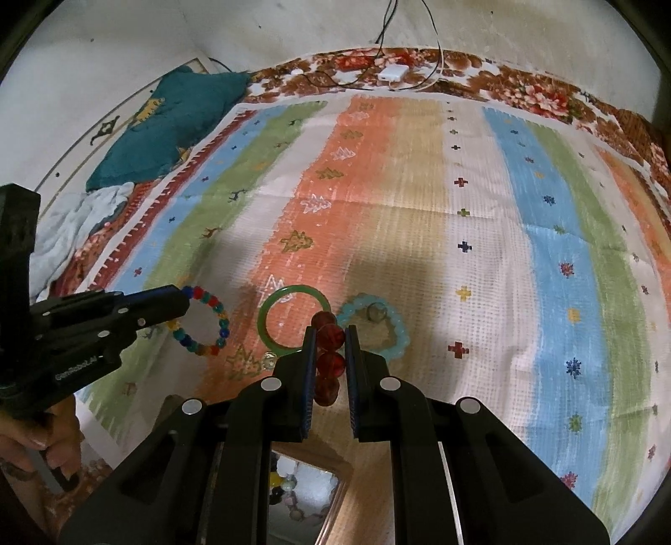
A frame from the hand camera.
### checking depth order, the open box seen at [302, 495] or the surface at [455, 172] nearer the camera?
the open box seen at [302, 495]

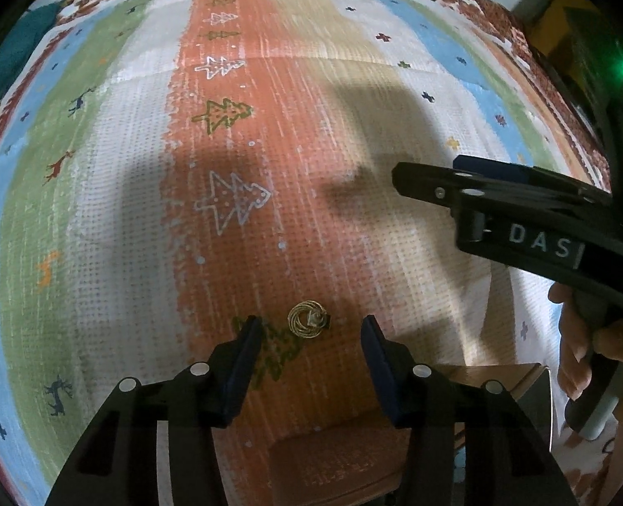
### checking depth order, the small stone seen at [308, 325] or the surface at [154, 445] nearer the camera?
the surface at [154, 445]

